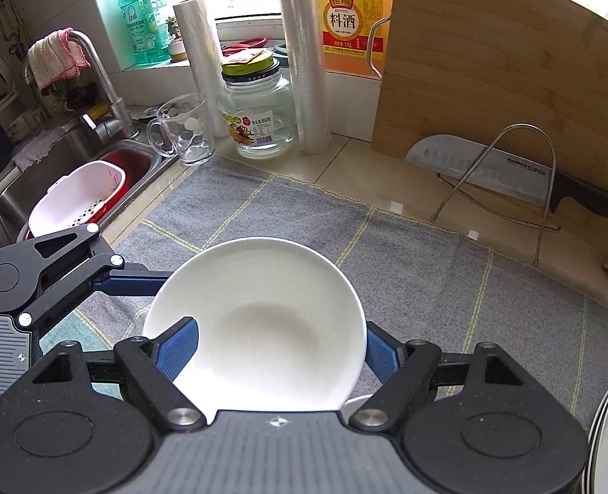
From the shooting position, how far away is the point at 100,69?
0.453 meters

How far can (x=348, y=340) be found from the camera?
13.0cm

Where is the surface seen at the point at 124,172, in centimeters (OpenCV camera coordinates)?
(-32.8, -14.0, 50.6)

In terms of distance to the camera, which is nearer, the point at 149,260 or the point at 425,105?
the point at 425,105

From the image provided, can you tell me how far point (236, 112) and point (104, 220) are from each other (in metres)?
0.250

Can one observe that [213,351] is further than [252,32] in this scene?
No

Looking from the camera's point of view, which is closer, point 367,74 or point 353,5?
point 353,5

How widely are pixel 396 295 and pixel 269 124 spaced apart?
0.918 ft

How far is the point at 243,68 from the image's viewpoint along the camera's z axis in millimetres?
358

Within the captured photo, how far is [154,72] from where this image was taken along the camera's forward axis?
22.59 inches

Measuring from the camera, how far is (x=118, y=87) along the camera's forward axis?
2.197 feet

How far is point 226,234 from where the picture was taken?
36.9 centimetres

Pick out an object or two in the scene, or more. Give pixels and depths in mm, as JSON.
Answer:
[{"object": "grey mat", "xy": [417, 256], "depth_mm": 323}, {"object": "sink", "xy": [33, 170], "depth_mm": 659}]

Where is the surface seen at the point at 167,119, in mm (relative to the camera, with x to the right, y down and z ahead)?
(-187, -179, 390)

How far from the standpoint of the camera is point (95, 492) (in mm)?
30

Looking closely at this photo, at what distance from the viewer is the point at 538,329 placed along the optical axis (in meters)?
0.256

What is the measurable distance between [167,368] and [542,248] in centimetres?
41.2

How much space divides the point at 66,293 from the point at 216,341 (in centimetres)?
7.9
